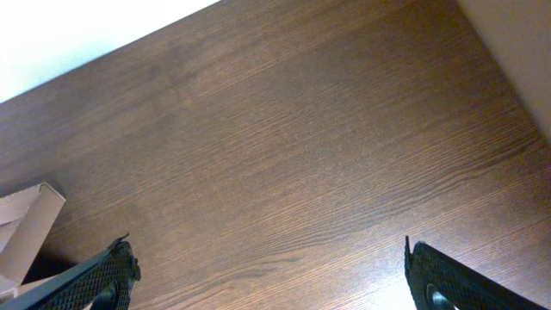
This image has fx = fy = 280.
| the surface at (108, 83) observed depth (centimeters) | 45.5 |
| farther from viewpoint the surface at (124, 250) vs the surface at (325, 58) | surface at (325, 58) |
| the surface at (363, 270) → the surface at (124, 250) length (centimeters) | 35.1 |
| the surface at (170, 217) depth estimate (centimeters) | 40.7 |
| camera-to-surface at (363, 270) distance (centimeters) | 37.0 |
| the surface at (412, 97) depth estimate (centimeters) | 40.4 |
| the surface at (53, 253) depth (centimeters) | 41.5 |
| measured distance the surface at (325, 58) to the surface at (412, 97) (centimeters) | 14.1 |
